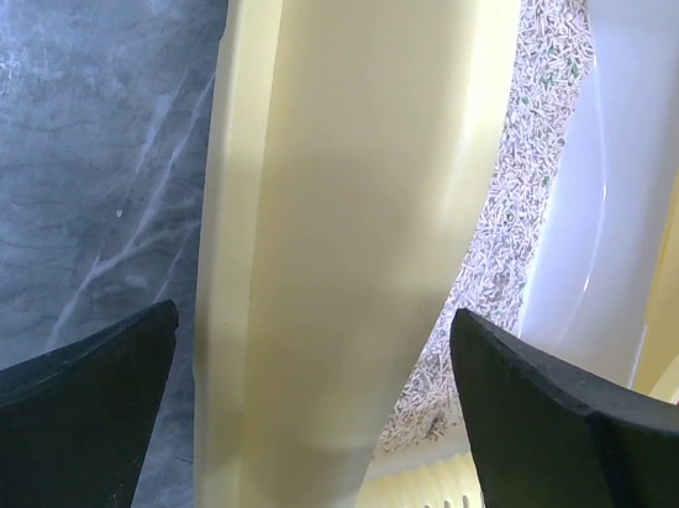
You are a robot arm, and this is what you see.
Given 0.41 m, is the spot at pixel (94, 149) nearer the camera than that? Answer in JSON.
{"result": true}
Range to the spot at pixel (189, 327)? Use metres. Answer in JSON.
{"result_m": 0.22}
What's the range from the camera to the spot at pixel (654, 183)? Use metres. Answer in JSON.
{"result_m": 0.31}
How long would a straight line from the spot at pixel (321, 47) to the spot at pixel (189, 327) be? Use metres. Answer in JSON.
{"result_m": 0.15}
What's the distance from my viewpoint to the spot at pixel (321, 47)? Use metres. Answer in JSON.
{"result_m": 0.11}
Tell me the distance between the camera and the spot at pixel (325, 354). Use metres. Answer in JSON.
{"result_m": 0.12}
